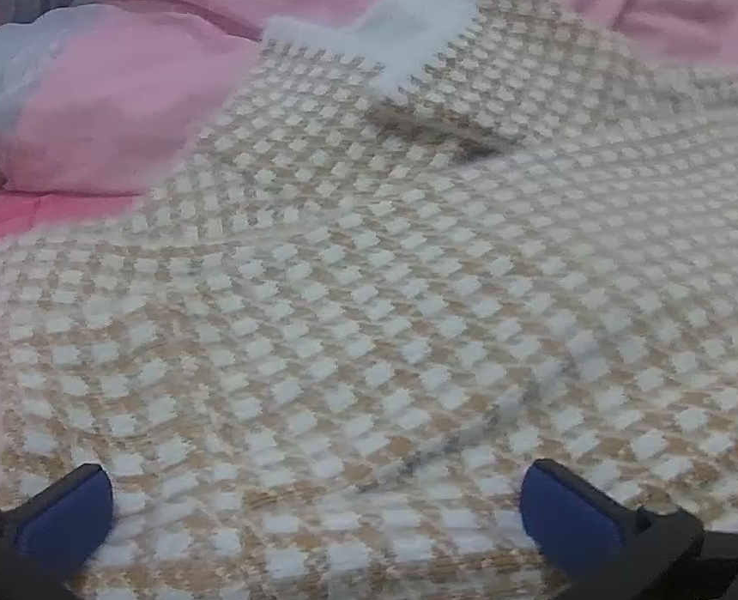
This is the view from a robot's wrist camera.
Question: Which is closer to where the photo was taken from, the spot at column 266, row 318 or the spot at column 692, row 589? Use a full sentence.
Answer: From the camera's viewpoint, the closer of the spot at column 266, row 318 and the spot at column 692, row 589 is the spot at column 692, row 589.

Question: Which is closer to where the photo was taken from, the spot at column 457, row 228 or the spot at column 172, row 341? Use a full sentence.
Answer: From the camera's viewpoint, the closer of the spot at column 457, row 228 and the spot at column 172, row 341 is the spot at column 172, row 341.

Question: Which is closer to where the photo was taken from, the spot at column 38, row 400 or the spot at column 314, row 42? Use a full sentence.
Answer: From the camera's viewpoint, the closer of the spot at column 38, row 400 and the spot at column 314, row 42 is the spot at column 38, row 400.

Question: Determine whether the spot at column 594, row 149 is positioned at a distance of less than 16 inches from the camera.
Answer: Yes

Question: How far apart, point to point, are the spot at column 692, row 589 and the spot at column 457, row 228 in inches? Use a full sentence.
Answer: Measured in 3D, the distance from the spot at column 692, row 589 to the spot at column 457, row 228 is 6.1 inches.

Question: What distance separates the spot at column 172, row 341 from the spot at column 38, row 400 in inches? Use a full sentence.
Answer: As the crow flies, the spot at column 172, row 341 to the spot at column 38, row 400 is 1.8 inches.

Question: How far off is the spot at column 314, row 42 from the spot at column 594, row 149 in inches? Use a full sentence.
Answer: distance from the spot at column 594, row 149 to the spot at column 314, row 42 is roughly 6.3 inches

